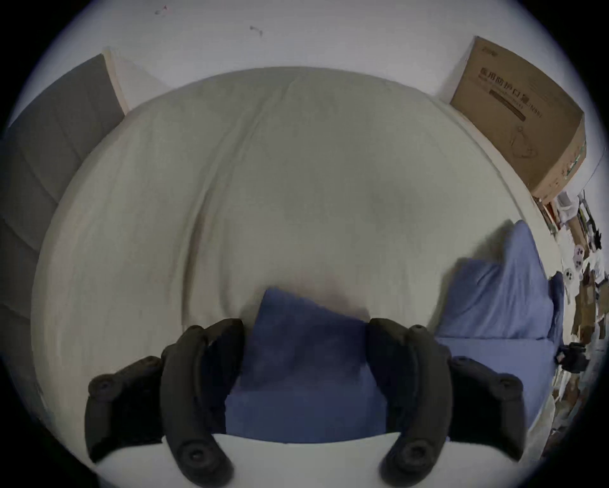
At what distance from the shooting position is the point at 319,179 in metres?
0.14

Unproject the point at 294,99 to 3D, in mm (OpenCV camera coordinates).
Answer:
(-17, -240, 235)

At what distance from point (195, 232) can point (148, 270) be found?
0.05 metres

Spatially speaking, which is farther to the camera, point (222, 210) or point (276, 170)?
point (276, 170)

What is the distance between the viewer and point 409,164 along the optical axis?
0.549 ft

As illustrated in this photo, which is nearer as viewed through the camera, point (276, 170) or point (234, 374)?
point (234, 374)

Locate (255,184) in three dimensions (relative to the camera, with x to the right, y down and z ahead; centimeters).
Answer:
(-4.0, -4.9, 13.8)

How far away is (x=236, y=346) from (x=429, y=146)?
0.32m

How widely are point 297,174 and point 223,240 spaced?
8.1 cm

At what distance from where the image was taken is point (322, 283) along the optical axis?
10.4 cm

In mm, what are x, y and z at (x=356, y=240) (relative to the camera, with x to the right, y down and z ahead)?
(35, -3, 119)

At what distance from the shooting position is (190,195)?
5.17 inches

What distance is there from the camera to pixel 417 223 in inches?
5.11

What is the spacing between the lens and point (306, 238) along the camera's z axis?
0.385ft

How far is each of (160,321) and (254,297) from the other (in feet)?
0.22

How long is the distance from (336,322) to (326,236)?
0.06 metres

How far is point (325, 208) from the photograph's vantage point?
0.13 m

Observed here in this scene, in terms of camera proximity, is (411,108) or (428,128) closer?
(428,128)

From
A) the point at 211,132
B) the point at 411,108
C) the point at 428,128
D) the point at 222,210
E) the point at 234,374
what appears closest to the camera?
the point at 234,374

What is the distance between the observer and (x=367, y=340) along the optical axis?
10.1 centimetres

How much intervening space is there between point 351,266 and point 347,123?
195mm

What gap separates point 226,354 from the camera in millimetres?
77

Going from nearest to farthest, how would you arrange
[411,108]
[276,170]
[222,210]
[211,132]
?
[222,210]
[276,170]
[211,132]
[411,108]
